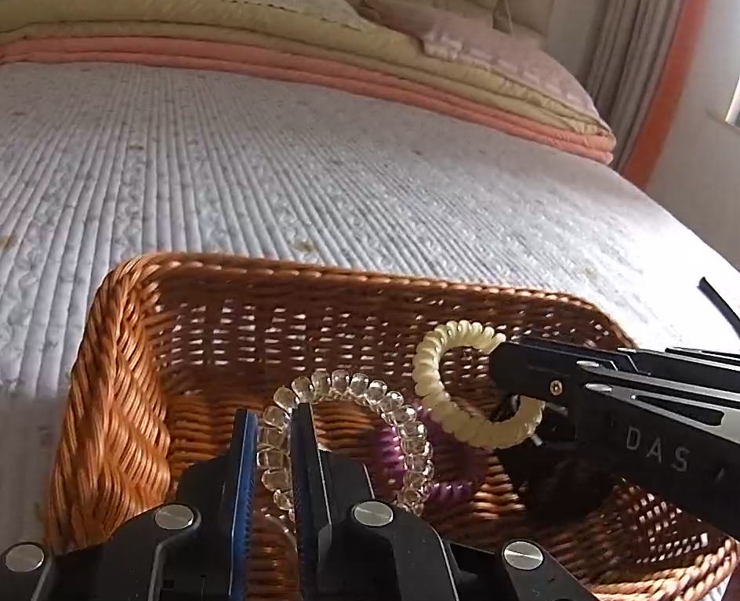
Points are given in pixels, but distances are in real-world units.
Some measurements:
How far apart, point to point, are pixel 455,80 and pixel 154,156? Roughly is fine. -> roughly 34 inches
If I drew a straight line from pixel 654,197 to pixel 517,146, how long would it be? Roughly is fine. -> I get 47 inches.
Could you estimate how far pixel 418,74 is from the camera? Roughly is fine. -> It's 41 inches away.
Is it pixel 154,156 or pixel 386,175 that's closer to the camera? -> Pixel 154,156 is closer to the camera.
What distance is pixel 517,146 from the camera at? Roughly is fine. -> 41 inches.
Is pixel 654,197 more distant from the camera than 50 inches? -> Yes
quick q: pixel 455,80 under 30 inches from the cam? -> No
